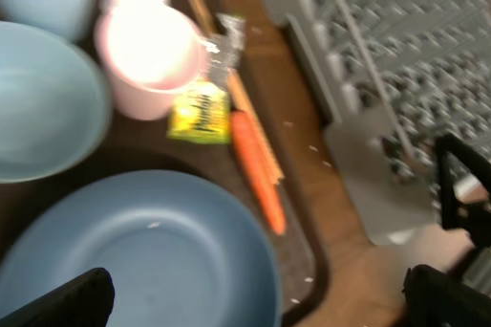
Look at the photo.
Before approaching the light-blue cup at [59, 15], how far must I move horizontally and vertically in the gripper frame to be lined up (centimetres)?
It's 15.5 cm left and 7.7 cm up.
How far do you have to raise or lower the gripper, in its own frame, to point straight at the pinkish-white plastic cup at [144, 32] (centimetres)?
You'd move 6.5 cm up.
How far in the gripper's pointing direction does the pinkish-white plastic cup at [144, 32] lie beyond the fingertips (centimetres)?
19.8 cm more.
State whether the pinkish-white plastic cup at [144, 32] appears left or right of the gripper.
Left, judging by the image.
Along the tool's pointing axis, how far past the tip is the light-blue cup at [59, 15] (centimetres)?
19.5 cm or so.
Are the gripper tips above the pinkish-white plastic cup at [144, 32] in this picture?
No.
